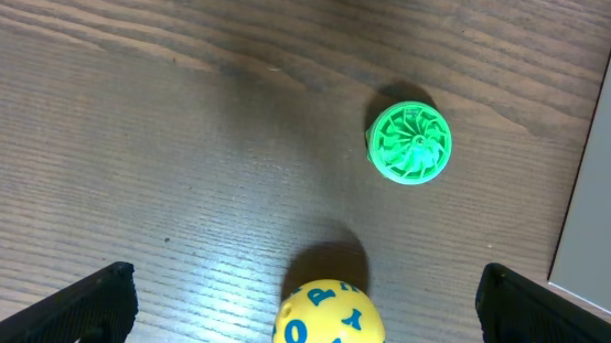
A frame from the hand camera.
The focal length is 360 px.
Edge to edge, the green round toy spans 5 centimetres.
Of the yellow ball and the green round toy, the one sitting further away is the green round toy.
